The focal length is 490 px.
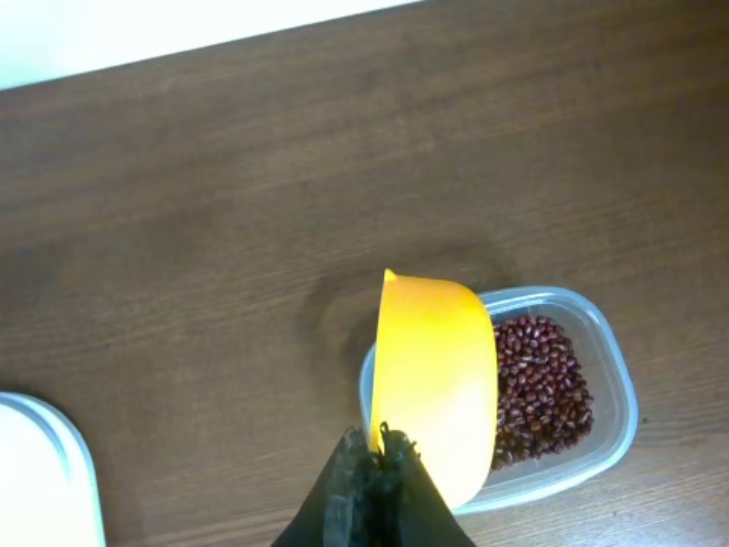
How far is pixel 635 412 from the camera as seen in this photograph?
0.29 meters

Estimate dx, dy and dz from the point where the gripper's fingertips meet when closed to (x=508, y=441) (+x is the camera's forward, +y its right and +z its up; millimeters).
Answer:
(221, 90, -74)

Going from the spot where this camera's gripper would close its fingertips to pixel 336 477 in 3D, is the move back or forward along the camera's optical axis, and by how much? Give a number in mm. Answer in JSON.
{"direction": "back", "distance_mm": 23}

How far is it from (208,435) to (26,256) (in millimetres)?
208

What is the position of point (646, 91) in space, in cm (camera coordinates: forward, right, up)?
(42.3, 24.9, 16.0)

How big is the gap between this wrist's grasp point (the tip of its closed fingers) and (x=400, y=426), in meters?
0.01

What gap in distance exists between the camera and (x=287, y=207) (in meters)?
0.40

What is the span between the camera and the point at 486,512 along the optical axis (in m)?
0.34

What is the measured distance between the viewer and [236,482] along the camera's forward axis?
13.93 inches

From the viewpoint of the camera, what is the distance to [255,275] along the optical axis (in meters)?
0.39

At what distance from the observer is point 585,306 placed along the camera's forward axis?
0.30 meters

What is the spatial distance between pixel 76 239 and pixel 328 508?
0.41 metres

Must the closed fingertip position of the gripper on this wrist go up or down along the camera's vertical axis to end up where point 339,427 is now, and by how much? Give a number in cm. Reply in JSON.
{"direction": "down", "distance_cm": 7.8}

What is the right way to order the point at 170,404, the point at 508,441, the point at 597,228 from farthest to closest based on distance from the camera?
1. the point at 597,228
2. the point at 170,404
3. the point at 508,441

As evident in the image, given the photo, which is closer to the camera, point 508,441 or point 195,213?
point 508,441

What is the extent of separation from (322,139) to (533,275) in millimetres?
207

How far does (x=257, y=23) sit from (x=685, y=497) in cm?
50.7

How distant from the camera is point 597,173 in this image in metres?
0.40

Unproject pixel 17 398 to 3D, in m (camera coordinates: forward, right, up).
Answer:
(0.349, -0.242, -0.088)

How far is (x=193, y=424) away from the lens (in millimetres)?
364

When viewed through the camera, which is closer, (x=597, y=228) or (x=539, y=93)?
(x=597, y=228)

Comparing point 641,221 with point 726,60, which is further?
point 726,60

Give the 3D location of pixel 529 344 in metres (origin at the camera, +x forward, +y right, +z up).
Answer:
(0.331, 0.112, -0.048)

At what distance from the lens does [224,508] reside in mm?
350

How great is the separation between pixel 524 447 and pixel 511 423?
0.02 m

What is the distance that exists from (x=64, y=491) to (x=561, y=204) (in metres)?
0.41

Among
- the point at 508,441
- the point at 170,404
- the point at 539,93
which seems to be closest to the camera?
the point at 508,441
